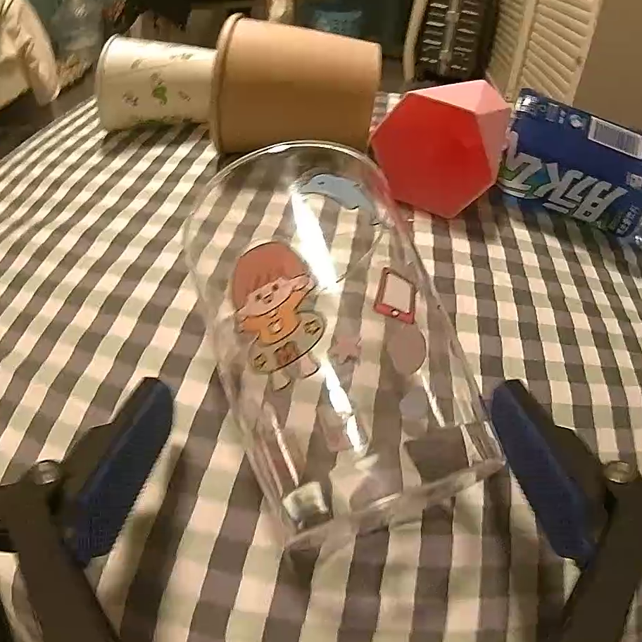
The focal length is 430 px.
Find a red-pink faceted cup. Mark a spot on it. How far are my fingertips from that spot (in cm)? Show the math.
Where the fingertips would meet: at (330, 378), depth ~ 13.1 cm
Red-pink faceted cup: at (439, 150), depth ~ 20.9 cm
Forward = object depth - fingertip depth = 20.9 - 13.1 = 7.8 cm
Right of the fingertips ~ 5.5 cm
Down from the fingertips ~ -9.3 cm
Straight-line distance = sqrt(forward**2 + right**2 + down**2) = sqrt(7.8**2 + 5.5**2 + (-9.3)**2) = 13.3 cm
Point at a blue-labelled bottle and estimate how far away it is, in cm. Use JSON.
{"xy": [587, 167], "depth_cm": 20.2}
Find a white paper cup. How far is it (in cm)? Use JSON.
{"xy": [150, 83], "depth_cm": 25.2}
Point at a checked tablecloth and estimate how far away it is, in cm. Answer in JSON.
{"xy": [594, 333], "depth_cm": 17.1}
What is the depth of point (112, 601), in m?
0.081
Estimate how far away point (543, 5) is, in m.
1.306
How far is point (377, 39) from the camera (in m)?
2.264
